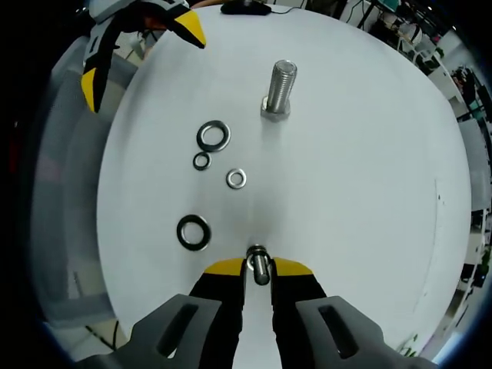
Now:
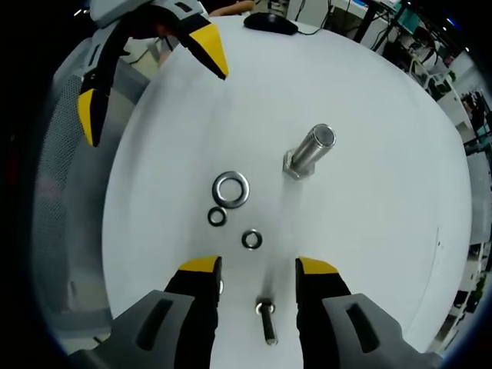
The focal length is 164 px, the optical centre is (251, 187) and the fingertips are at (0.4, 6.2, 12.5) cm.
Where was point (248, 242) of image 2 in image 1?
[233, 182]
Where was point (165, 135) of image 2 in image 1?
[155, 104]
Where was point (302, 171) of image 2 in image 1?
[278, 111]
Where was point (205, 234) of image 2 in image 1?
[191, 179]
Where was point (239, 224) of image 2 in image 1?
[223, 165]
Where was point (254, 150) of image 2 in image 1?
[233, 102]
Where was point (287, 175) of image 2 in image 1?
[265, 119]
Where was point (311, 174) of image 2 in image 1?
[288, 114]
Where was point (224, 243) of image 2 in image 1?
[209, 185]
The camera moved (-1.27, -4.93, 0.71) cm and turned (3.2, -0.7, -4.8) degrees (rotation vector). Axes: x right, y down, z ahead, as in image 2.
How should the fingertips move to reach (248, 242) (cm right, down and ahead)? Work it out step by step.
Same point in image 1: (233, 182)
Lens distortion: small
With the camera's turn undone = (233, 182) rotated by (-3.2, 0.7, 4.8) degrees = (235, 190)
Disparity in y = 190 - 242 = -52 px
Pixels from centre = 190 - 187 = 3 px
Depth = (focal length * move down - pixels from centre * move ahead) / disparity = (164 * (-4.93) - 3 * 0.71) / (-52) = (-808.52 - 2.13) / (-52) = -810.65 / (-52) = 15.6 cm
Right of the camera ~ -0.3 cm
Down from the camera ~ 5.4 cm
From the fingertips = (right, down, depth) - fingertips = (-0.3, 5.4, 15.6) - (0.4, 6.2, 12.5) = (-0.7, -0.8, 3.1) cm
Between the fingers? no
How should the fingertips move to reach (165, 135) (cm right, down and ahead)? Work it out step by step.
Same point in image 1: (155, 104)
Lens distortion: too large to triangulate
Estimated depth ~ 16.6 cm
Right of the camera ~ -10.1 cm
Down from the camera ~ -6.1 cm
From the fingertips = (right, down, depth) - fingertips = (-10.1, -6.1, 16.6) - (0.4, 6.2, 12.5) = (-10.5, -12.3, 4.1) cm
Between the fingers? no
